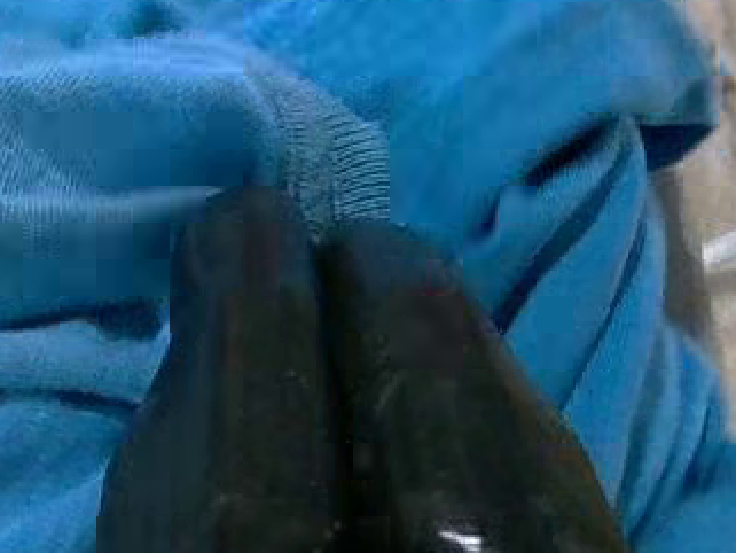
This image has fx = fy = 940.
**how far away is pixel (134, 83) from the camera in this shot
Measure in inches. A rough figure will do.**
From where the picture was taken, pixel (134, 83) is about 4in away.

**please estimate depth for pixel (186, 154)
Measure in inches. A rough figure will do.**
Pixel (186, 154) appears at a camera distance of 4in.

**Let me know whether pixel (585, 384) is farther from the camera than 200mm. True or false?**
False

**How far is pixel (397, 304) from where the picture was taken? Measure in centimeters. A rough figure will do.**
From where the picture was taken, pixel (397, 304) is about 7cm away.

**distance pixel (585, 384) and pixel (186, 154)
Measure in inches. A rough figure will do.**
The distance from pixel (585, 384) to pixel (186, 154) is 2in.

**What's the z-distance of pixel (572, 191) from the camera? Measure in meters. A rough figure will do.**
From the viewpoint of this photo, pixel (572, 191) is 0.12m away.

